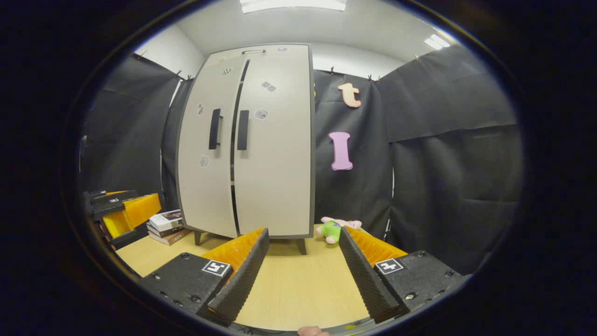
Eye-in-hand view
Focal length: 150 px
Input: Compare the depth of the point at column 350, row 163 and the point at column 378, row 244. Which is farther?
A) the point at column 378, row 244 B) the point at column 350, row 163
Output: B) the point at column 350, row 163
Input: Guess how far the point at column 344, row 120 is from the lens.
A) 40.8 inches B) 18.9 inches C) 8.7 inches
Output: A) 40.8 inches
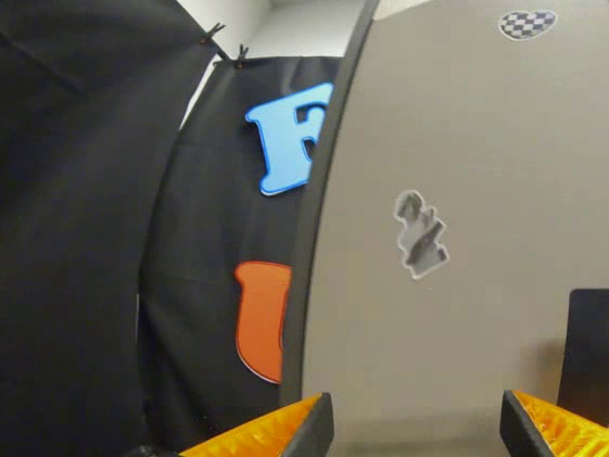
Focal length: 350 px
Input: Compare the depth of the point at column 204, row 430 and the point at column 311, row 102. Which is farther?
A) the point at column 311, row 102 B) the point at column 204, row 430
Output: A) the point at column 311, row 102
Input: Guess how far the point at column 306, row 25 is from the lens.
A) 57.4 inches B) 30.7 inches
Output: A) 57.4 inches
